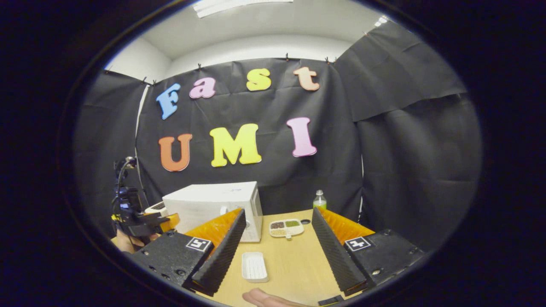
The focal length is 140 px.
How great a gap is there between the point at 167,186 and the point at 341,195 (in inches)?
52.40

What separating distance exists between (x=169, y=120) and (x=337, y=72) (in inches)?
59.36

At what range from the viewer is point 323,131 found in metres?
0.91

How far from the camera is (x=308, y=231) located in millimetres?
522

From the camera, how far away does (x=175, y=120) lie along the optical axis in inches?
32.20

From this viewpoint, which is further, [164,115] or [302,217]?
[164,115]

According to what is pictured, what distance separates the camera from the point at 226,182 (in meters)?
0.86

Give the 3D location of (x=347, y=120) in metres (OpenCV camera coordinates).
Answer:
(0.540, -0.304, 0.895)

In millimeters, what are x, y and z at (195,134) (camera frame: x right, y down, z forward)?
(-568, -170, 841)

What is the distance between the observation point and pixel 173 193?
520mm

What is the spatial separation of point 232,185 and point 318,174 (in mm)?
566

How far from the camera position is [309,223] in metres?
0.60

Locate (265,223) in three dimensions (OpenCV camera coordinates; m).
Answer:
(-0.049, 0.411, 0.651)

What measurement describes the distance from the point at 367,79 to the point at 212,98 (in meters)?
1.13

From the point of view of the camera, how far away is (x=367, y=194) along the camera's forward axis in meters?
0.81

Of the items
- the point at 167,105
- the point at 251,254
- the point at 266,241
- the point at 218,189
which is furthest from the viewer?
the point at 167,105

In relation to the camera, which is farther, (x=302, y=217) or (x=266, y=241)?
(x=302, y=217)

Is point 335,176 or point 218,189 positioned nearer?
point 218,189

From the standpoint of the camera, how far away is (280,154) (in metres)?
0.89

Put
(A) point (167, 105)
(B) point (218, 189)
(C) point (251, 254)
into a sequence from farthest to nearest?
(A) point (167, 105), (B) point (218, 189), (C) point (251, 254)

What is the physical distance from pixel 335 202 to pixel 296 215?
36.4 cm

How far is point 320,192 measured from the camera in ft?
1.86

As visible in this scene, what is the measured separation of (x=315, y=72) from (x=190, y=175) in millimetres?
1368
